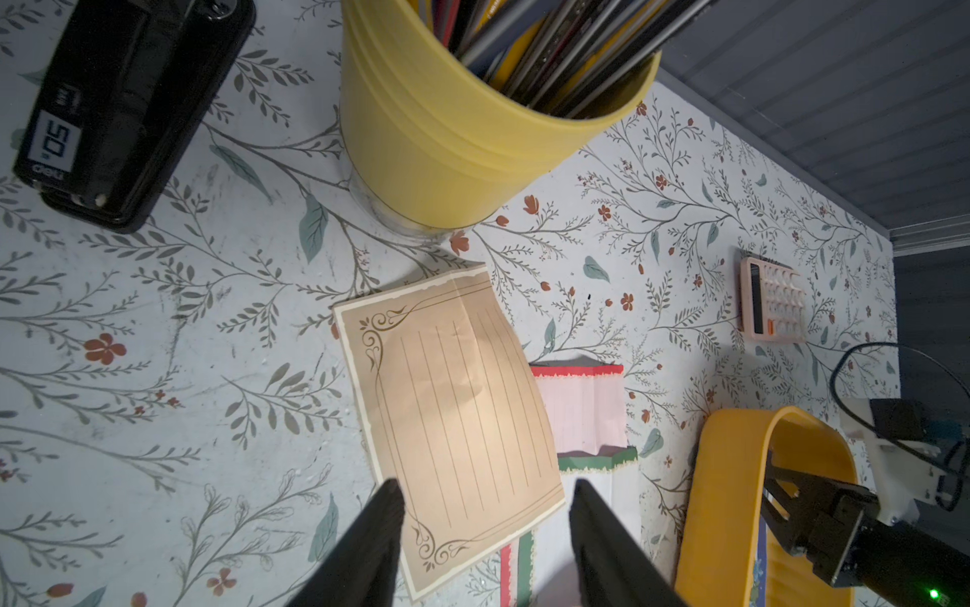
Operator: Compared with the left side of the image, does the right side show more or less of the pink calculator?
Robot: more
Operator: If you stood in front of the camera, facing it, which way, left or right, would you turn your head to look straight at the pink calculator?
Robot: left
